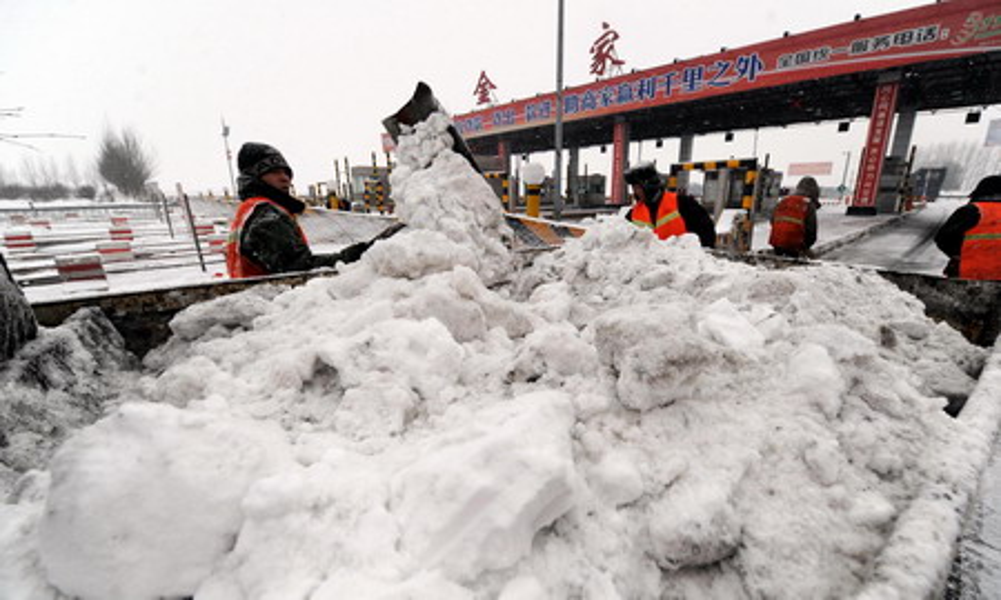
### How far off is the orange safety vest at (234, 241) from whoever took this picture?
Roughly 102.9 in from the viewpoint.

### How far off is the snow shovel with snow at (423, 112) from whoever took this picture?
Roughly 103.1 in from the viewpoint.

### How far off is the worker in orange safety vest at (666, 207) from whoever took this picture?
Roughly 130.7 in from the viewpoint.

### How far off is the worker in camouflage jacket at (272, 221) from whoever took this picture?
Roughly 99.9 in from the viewpoint.

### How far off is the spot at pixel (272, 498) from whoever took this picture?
Roughly 42.7 in from the viewpoint.

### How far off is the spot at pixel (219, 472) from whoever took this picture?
Roughly 43.8 in from the viewpoint.

